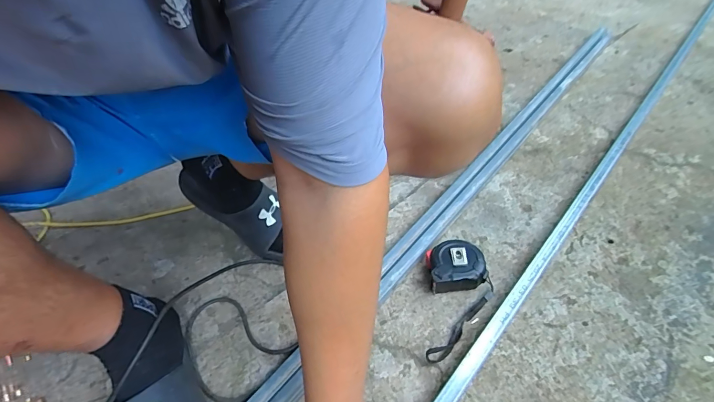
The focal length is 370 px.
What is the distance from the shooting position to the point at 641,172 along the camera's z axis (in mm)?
700

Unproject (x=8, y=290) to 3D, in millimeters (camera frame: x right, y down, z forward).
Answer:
(-250, 64, 266)

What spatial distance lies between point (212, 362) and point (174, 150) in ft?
0.98

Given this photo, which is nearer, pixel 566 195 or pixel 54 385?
pixel 54 385

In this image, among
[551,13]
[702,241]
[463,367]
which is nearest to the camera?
[463,367]

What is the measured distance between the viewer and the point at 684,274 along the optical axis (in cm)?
53.9

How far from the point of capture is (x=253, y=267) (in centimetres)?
63.1

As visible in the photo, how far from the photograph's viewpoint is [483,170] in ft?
2.34

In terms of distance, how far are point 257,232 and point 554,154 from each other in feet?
1.99

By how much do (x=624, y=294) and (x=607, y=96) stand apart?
1.840 ft

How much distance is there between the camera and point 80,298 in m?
0.35

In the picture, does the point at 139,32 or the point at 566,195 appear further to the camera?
the point at 566,195

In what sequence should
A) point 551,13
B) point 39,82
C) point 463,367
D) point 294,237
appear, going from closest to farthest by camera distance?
point 39,82 → point 294,237 → point 463,367 → point 551,13

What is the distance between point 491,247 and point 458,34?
1.332 ft

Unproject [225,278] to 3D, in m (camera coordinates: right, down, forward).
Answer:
(-0.219, 0.130, 0.620)

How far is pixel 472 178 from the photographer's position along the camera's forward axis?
0.70 m

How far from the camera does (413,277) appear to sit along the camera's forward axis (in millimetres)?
580

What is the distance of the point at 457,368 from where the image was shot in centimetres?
45.3

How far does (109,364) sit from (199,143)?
0.941 feet

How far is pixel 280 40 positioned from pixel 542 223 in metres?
0.58

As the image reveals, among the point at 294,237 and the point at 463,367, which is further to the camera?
the point at 463,367

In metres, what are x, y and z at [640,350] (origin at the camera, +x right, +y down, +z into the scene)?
(0.359, 0.189, 0.469)

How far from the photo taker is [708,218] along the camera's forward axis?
2.003ft
